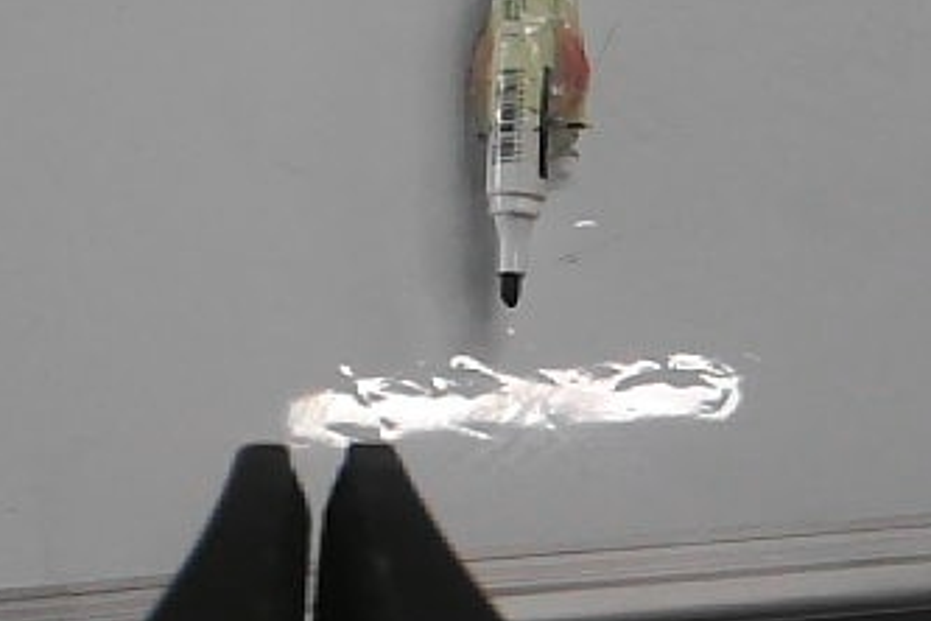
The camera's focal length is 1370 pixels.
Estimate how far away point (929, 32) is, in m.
0.370
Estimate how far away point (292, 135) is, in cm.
34.9
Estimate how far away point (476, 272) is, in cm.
34.4
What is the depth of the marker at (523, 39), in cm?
35.7
